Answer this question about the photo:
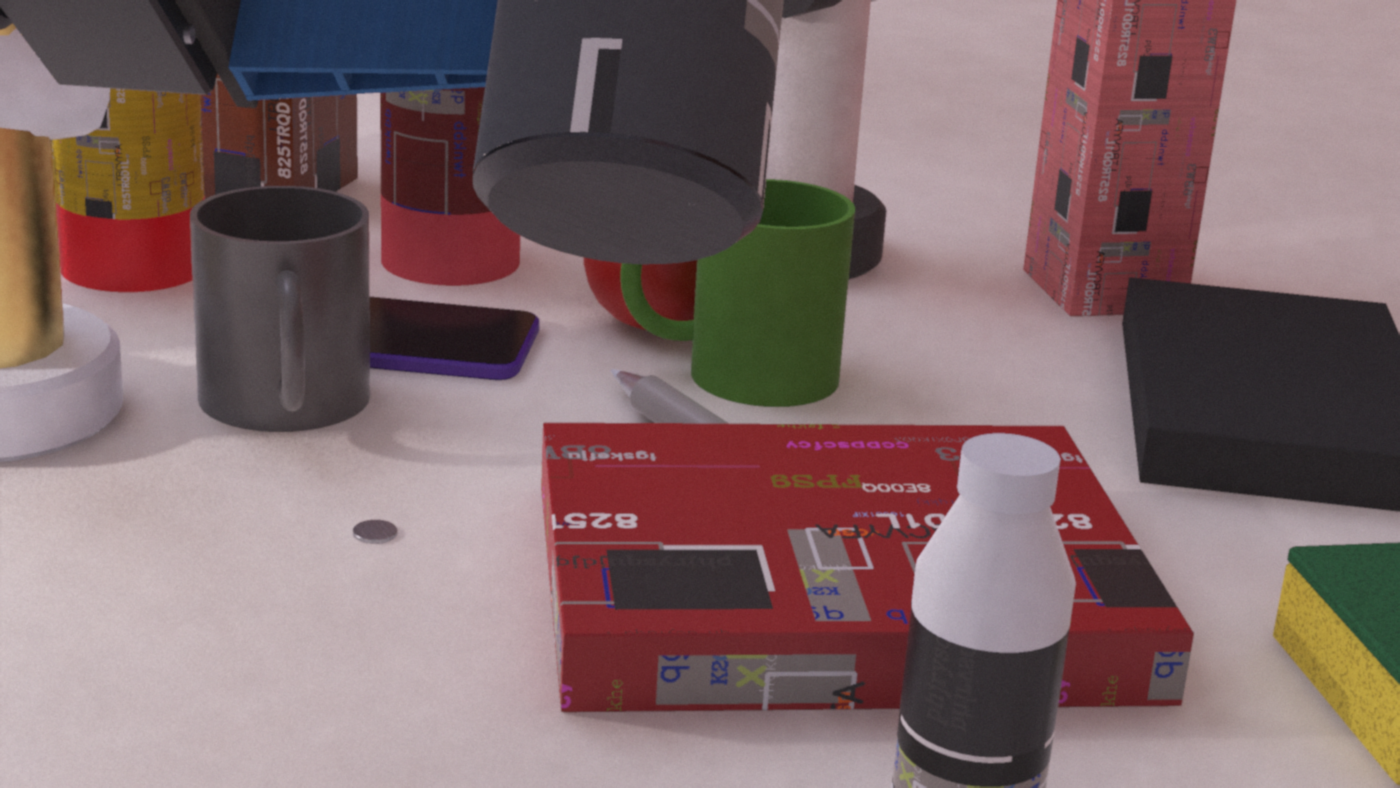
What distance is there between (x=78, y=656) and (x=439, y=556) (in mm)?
151

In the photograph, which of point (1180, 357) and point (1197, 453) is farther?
point (1180, 357)

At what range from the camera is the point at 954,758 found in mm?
669

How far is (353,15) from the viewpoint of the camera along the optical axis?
1.767 feet

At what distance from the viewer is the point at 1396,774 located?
74.1cm

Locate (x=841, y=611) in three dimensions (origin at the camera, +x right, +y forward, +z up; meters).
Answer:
(0.051, 0.769, -0.079)

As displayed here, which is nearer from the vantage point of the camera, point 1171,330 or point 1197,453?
point 1197,453

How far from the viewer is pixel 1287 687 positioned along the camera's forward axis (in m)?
0.801

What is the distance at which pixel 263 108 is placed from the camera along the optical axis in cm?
119.6

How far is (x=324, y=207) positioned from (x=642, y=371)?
0.569ft

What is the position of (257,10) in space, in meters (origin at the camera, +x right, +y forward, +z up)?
(-0.113, 0.540, 0.098)

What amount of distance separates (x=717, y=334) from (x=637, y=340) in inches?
3.19

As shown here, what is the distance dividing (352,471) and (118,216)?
24.8 cm

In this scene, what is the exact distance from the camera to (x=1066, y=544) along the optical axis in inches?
32.59

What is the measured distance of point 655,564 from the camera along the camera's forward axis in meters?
0.794

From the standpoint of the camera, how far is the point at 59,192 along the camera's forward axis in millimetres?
1091

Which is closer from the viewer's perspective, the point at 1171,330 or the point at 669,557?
the point at 669,557
